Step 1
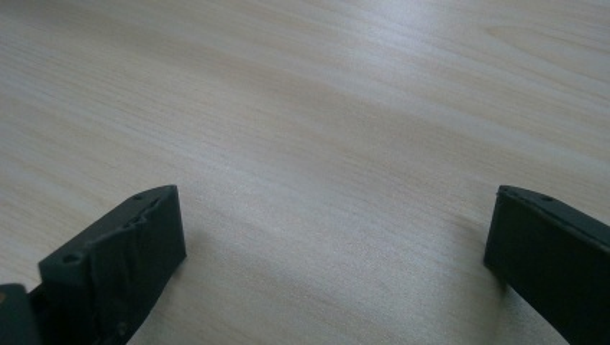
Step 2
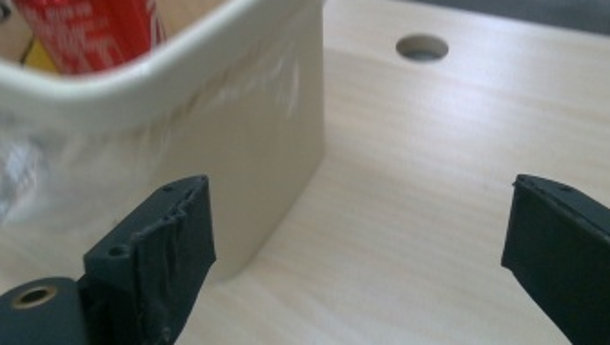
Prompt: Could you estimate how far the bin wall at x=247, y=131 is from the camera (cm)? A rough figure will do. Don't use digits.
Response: Twenty centimetres

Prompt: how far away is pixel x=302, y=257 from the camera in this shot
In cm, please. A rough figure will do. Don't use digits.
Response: Twenty-four centimetres

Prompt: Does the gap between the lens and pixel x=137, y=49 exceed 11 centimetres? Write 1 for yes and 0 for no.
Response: 1

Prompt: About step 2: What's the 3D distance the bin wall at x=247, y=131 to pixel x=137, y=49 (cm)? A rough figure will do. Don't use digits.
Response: Six centimetres

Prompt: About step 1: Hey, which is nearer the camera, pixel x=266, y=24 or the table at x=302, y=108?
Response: The table at x=302, y=108

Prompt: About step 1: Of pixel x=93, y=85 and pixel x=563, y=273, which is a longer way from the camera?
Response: Pixel x=93, y=85

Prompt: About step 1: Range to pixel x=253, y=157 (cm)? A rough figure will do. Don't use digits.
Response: Twelve centimetres

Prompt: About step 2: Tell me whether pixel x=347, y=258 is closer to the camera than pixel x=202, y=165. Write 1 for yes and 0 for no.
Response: 0

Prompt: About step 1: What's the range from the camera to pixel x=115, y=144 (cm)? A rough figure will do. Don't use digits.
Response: Twelve centimetres

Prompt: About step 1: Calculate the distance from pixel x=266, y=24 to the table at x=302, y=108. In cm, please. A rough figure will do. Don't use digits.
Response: Five centimetres

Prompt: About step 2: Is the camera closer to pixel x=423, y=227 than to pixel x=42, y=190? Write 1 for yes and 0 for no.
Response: 0

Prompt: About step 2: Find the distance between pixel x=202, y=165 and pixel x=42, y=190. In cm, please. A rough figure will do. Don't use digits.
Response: Six centimetres

